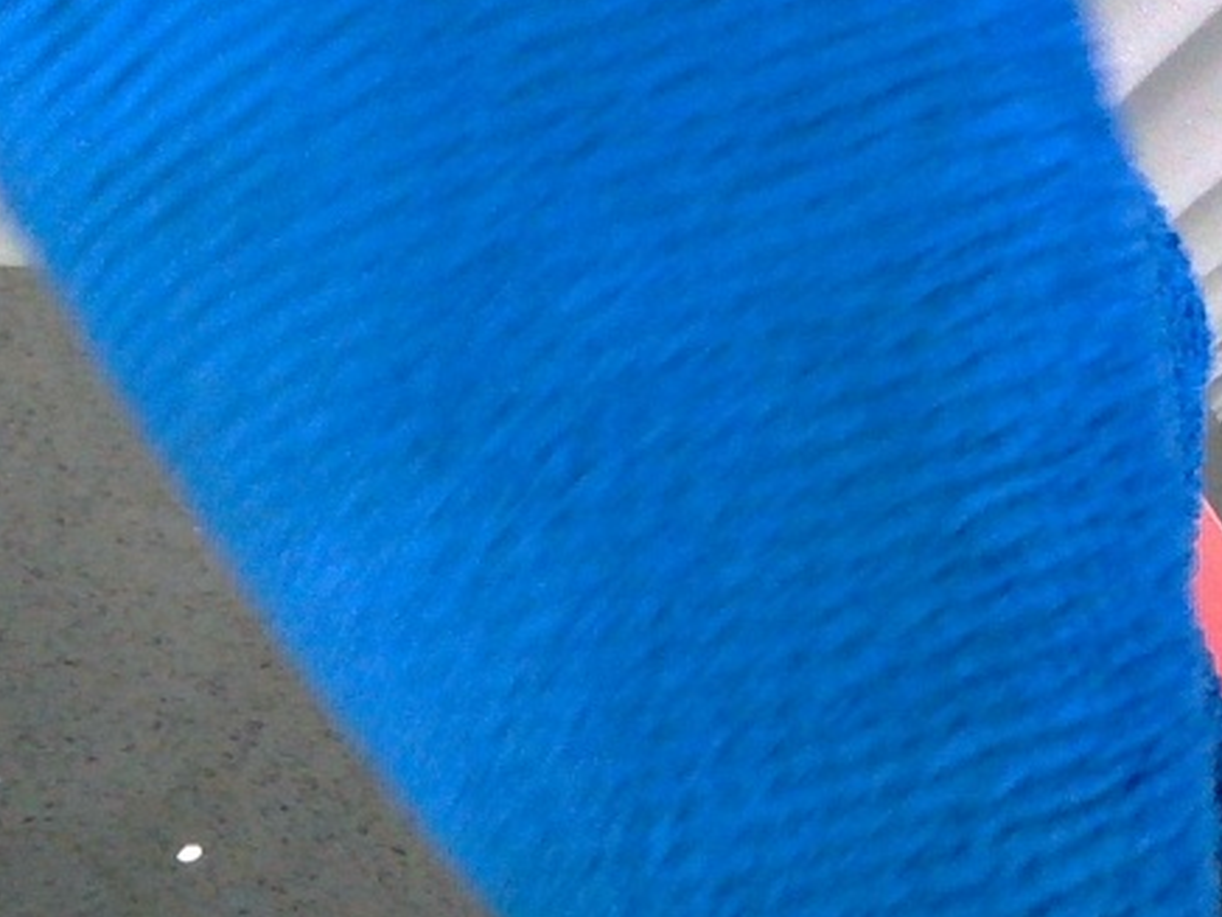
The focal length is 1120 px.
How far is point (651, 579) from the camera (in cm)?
6.1
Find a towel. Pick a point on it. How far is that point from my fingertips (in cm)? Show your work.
Where the fingertips would meet: pixel (851, 816), depth ≈ 10.2 cm
Towel: pixel (699, 508), depth ≈ 6.0 cm
Ahead = object depth - fingertip depth = 6.0 - 10.2 = -4.2 cm
Right of the fingertips ≈ -1.2 cm
Down from the fingertips ≈ -2.5 cm
Straight-line distance = sqrt(ahead^2 + right^2 + down^2) = sqrt((-4.2)^2 + (-1.2)^2 + (-2.5)^2) = 5.0 cm
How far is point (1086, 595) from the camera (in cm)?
6.2
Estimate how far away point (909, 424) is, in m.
0.060
